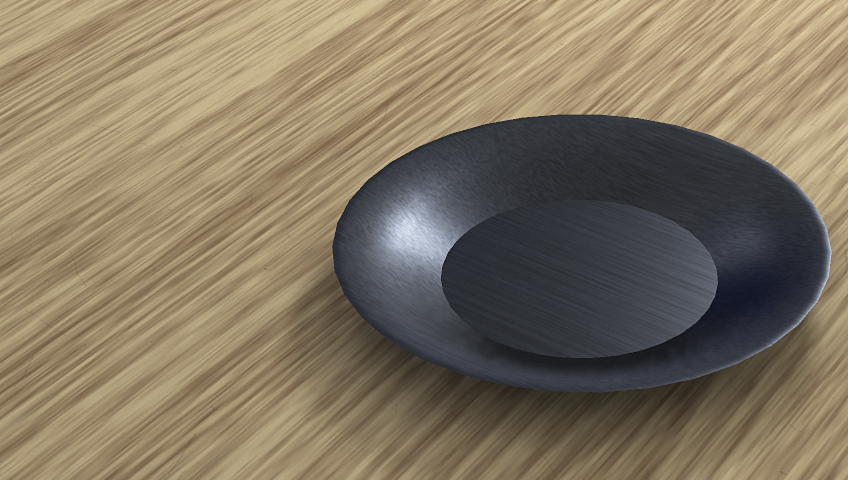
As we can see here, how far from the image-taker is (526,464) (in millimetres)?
545

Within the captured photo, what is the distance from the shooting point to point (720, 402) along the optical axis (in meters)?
0.566

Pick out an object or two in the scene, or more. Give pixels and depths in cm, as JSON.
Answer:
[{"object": "plate", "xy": [581, 253], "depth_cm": 63.3}]

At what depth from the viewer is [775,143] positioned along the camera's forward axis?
2.294 feet

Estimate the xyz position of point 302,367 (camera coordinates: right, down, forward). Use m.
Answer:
(-0.041, 0.043, 0.590)

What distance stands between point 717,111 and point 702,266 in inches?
4.69

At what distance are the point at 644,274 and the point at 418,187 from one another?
0.093 metres

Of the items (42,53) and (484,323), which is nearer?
(484,323)

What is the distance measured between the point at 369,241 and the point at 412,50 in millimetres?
176

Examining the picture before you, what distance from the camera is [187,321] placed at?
2.018 ft

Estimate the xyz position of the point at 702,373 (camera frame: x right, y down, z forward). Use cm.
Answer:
(8.7, 4.2, 54.8)

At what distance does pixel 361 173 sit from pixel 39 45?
19.3cm

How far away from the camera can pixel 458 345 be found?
1.894ft

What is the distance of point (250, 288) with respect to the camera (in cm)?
63.0

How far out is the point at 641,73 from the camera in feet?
2.467

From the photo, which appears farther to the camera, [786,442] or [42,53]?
[42,53]

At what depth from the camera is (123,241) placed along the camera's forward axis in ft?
2.162

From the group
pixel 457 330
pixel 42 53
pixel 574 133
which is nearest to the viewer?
pixel 457 330
